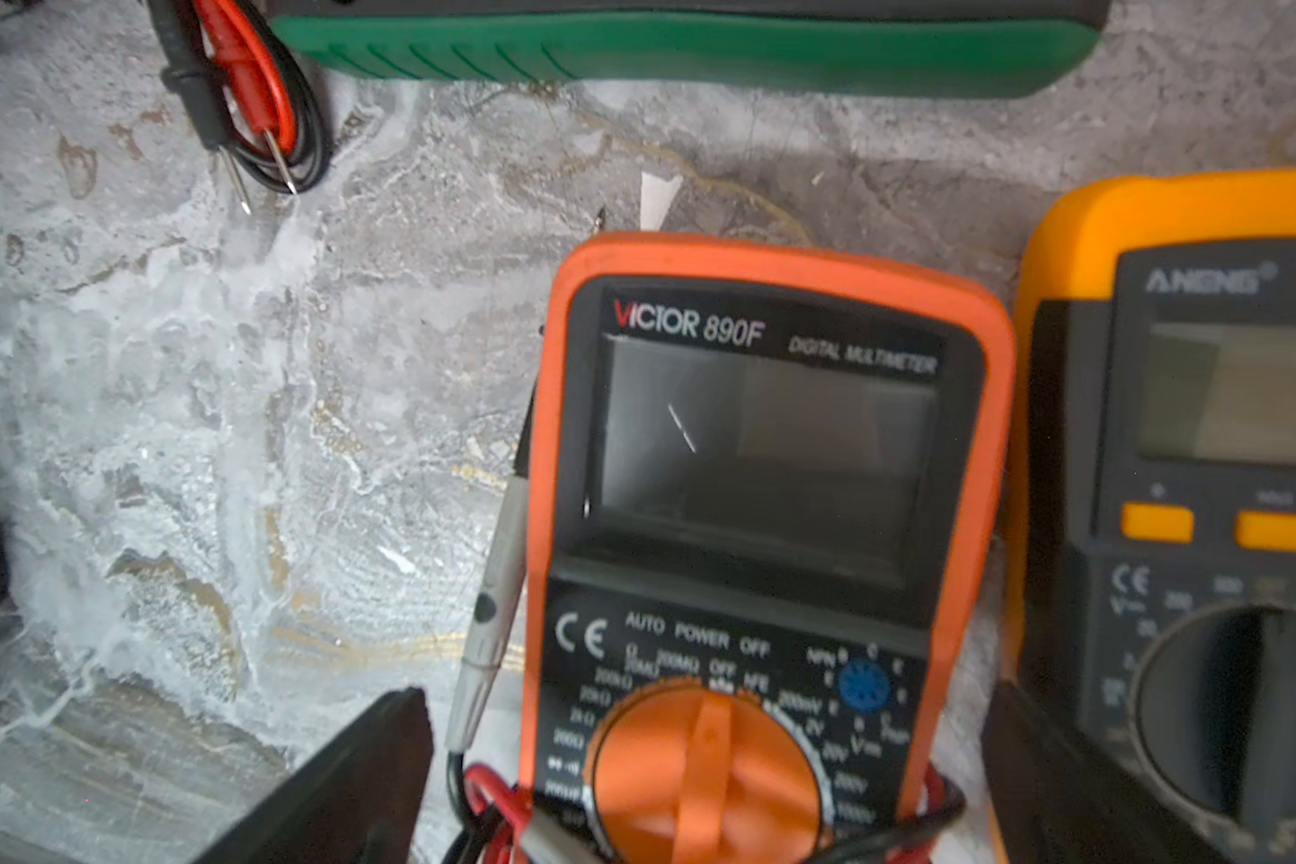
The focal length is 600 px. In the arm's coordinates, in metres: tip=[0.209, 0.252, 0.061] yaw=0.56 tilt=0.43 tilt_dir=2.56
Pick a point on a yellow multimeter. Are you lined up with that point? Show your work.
Yellow multimeter: pixel (1284, 411)
Where the gripper would land: (732, 682)
Error right in the picture ≈ 0.089 m
Error up in the picture ≈ 0.047 m
Picture right, in the arm's axes = (cos(yaw), sin(yaw)) = (cos(0.56), sin(0.56)) = (0.847, 0.531)
Picture up, in the arm's axes = (-sin(yaw), cos(yaw)) = (-0.531, 0.847)
Move = error right × picture right + error up × picture up = 0.089 × (0.847, 0.531) + 0.047 × (-0.531, 0.847) = (0.050, 0.087) m
Goal = tip + move = (0.209, 0.252) + (0.050, 0.087) = (0.259, 0.339) m
Distance to move = √(0.050² + 0.087²) = 0.100 m
Lined up (within 0.02 m)? 0.100 ≥ 0.02, so no
